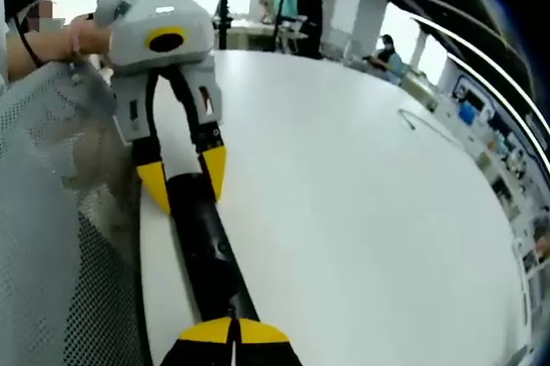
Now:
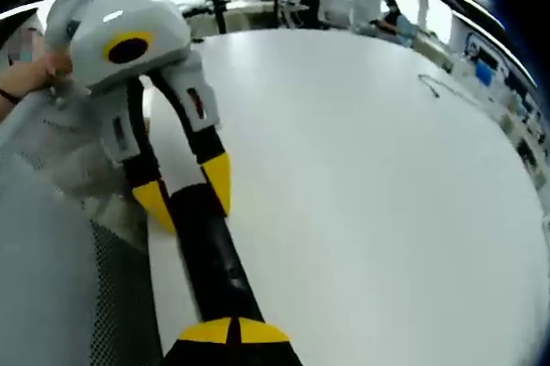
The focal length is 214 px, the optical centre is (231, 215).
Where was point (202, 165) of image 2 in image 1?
[201, 154]
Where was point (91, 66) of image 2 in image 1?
[130, 48]
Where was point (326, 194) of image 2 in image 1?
[306, 195]
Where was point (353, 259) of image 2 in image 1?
[329, 250]
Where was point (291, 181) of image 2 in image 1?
[276, 182]
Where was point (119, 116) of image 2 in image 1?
[136, 100]
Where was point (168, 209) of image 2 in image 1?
[166, 188]
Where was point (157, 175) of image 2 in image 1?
[159, 159]
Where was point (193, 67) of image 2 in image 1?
[207, 69]
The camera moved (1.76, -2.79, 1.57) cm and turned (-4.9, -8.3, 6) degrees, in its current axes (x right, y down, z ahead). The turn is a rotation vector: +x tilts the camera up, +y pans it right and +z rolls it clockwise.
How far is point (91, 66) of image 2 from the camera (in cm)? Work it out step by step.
In image 1: (130, 48)
Lens distortion: too large to triangulate
Depth by eye ~ 8.1 cm
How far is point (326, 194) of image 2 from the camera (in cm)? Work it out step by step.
In image 1: (306, 195)
Lens distortion: too large to triangulate
Depth by eye ~ 17.6 cm
